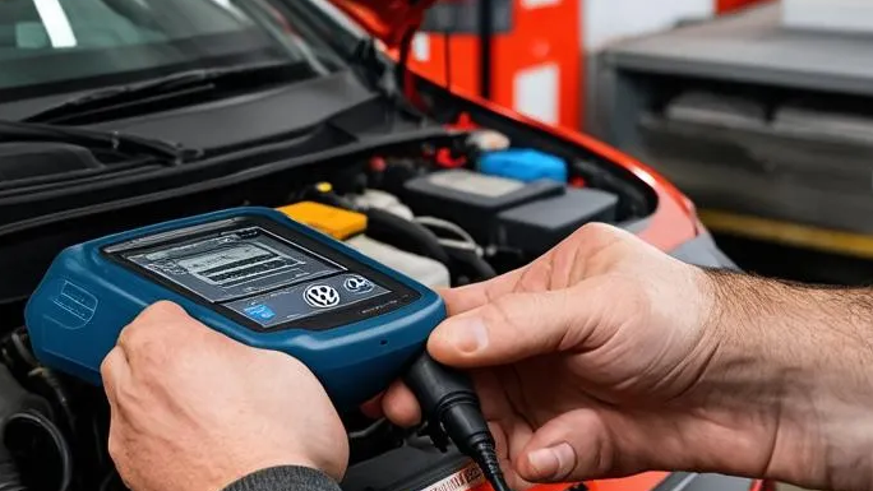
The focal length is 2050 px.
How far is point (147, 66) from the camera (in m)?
1.449
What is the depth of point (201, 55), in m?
1.492
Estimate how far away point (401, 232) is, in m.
1.287
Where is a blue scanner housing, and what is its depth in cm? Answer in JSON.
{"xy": [236, 299], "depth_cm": 103.0}
